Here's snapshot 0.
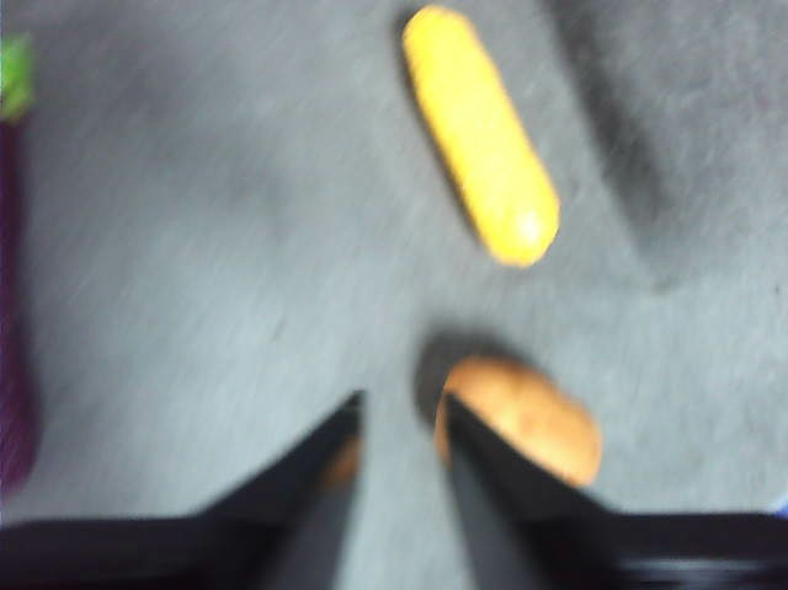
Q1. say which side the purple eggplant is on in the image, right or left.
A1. left

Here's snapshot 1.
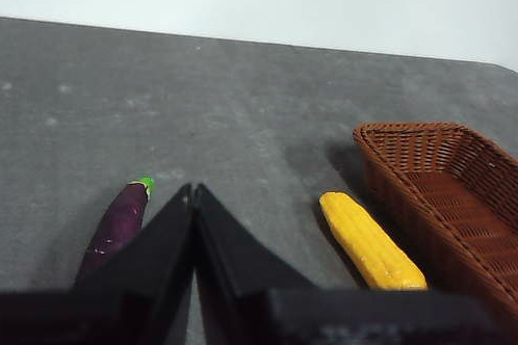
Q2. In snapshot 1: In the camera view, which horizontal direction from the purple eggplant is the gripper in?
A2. right

